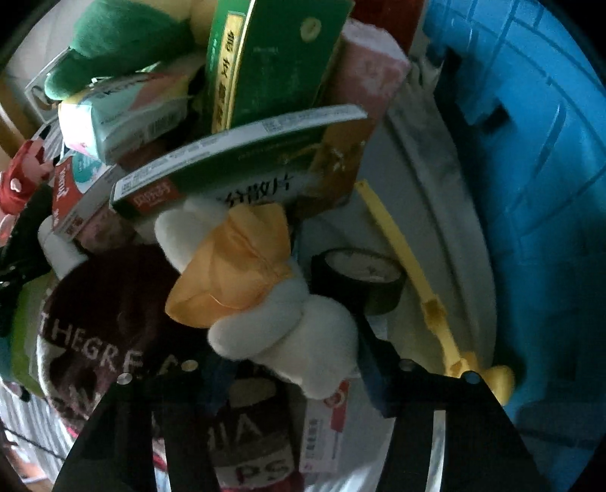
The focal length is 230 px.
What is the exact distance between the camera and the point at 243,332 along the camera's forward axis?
82 millimetres

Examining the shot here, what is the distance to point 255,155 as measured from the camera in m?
0.100

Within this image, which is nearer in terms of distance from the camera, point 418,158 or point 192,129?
point 192,129

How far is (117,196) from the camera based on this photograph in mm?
84

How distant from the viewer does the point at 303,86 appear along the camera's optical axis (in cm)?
9.6

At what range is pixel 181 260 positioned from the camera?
0.088 meters

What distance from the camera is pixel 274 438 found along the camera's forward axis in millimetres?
109

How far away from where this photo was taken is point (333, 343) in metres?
0.089

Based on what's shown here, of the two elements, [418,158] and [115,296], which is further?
[418,158]

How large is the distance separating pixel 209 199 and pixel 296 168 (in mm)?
48

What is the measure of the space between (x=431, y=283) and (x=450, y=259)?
0.029 metres

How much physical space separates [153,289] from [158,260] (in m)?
0.017

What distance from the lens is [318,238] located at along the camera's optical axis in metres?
0.165

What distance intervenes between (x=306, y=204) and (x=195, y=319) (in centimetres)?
10.1

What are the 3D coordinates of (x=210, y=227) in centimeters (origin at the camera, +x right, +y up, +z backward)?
(-3.9, 1.4, -9.7)

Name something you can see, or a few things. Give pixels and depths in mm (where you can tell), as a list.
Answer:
- orange scarf (236, 268): 88 mm
- yellow stick (409, 257): 121 mm
- blue crate (537, 189)
- dark brown beanie (106, 333): 90 mm

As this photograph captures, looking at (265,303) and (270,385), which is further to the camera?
(270,385)

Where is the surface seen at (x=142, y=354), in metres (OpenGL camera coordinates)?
(-0.076, -0.046, -0.087)
